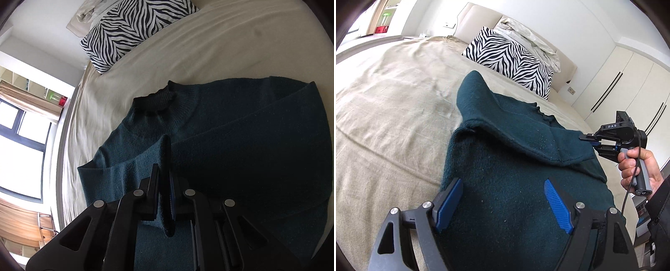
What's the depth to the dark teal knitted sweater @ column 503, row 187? approximately 5.5 inches
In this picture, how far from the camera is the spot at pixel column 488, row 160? approximately 6.1 inches
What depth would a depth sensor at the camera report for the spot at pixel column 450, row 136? approximately 6.0 inches
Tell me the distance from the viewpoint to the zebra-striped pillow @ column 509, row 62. approximately 24.7 inches
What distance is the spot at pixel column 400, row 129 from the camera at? approximately 4.4 inches
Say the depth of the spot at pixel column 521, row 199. approximately 5.4 inches
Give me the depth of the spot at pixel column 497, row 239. approximately 3.7 inches
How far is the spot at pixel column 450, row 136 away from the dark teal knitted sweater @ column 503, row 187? approximately 3.5 inches
